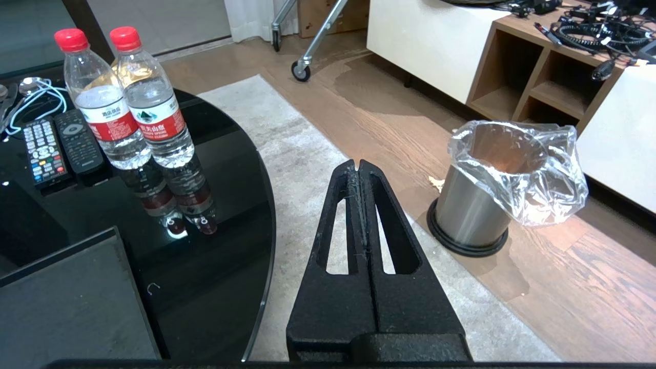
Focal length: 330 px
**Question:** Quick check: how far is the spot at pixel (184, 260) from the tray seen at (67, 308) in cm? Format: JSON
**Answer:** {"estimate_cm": 13.3}

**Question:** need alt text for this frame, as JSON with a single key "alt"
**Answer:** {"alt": "Black gripper fingers in front of a glossy dark table with two water bottles and remotes, and a lined metal bin on a wood floor"}

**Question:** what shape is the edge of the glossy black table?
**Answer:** curved, rounded

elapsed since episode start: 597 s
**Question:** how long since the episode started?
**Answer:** 597 s

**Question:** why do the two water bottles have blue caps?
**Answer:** They don't, the caps are red.

